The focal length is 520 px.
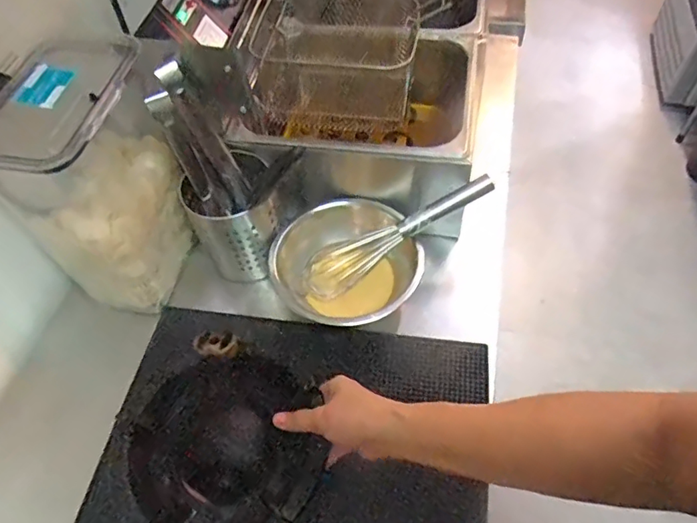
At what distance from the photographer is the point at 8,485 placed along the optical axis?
2.044 feet

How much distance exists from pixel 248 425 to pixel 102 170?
38.4 centimetres

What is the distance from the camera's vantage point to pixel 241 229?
66.1 centimetres

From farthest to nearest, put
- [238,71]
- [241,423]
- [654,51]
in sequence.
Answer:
[654,51], [238,71], [241,423]

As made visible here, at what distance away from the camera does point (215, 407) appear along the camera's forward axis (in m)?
0.563

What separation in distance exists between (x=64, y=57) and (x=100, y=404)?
45.6cm

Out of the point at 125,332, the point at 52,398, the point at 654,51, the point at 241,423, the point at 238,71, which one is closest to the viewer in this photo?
the point at 241,423

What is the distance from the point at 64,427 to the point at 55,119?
414mm

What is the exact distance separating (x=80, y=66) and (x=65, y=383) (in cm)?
41.9

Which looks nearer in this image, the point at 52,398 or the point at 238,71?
the point at 238,71

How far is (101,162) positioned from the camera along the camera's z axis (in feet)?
2.246

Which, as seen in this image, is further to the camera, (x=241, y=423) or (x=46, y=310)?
(x=46, y=310)

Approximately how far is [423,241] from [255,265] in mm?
250

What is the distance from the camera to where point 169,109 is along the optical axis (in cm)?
55.5

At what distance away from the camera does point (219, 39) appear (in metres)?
0.687

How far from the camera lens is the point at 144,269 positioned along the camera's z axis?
672 mm

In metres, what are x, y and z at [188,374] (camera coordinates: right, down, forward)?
(-0.176, 0.124, 0.578)

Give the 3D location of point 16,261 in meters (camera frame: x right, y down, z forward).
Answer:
(-0.409, 0.000, 0.645)

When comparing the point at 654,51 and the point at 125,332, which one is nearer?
the point at 125,332

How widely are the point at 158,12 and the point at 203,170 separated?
0.682ft

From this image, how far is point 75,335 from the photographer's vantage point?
28.64 inches

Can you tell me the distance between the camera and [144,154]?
2.204 ft

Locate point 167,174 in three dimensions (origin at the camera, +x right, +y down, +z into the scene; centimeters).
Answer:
(-23.0, -11.0, 66.5)
